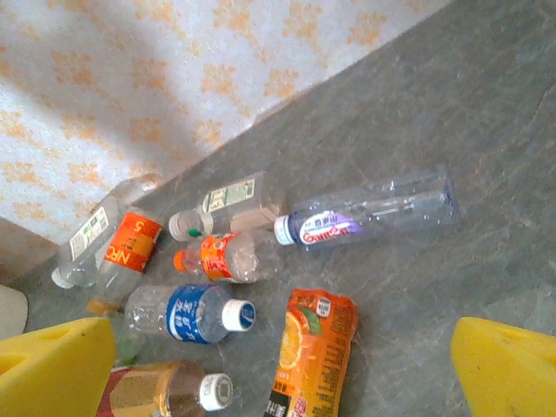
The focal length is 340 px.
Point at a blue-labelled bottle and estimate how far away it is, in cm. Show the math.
Location: (187, 313)
Opposite edges: (190, 284), (190, 342)
Apparent size = 342 − 284 = 58 px
Actual size ≈ 6.0 cm
Depth = focal length × actual size ÷ apparent size = 340 × 6.0 ÷ 58 = 35.2 cm
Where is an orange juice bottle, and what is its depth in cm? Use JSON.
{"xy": [313, 347], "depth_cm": 27.2}
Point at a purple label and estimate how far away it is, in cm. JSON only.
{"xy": [328, 228], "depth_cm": 33.2}
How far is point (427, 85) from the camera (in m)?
0.42
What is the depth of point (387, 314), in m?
0.31
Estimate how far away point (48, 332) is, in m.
0.08
